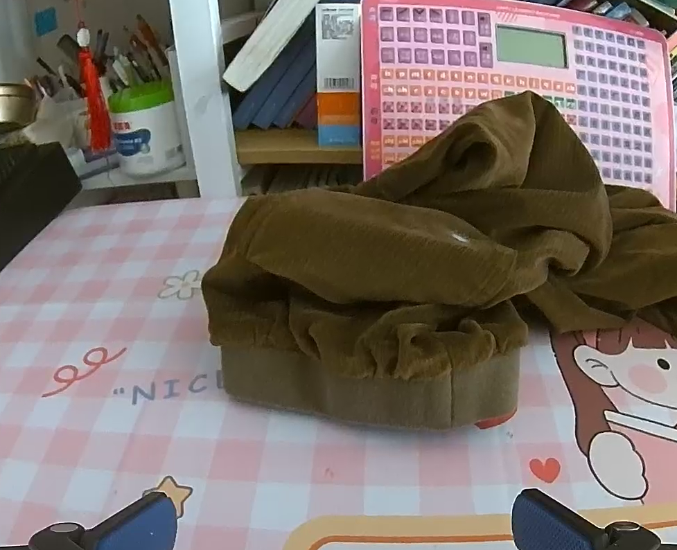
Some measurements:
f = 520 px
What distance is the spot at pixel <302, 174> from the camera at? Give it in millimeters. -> The spot at pixel <302, 174> sits about 529 mm away.
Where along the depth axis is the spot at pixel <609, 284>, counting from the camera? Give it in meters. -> Its depth is about 0.315 m.
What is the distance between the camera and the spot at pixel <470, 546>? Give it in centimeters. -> Somewhere near 20.0 cm.
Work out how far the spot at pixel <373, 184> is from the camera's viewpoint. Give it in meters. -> It's about 0.320 m away.
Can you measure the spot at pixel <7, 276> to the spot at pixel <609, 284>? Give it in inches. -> Just about 19.8 in.
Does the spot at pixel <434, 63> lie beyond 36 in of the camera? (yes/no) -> No.
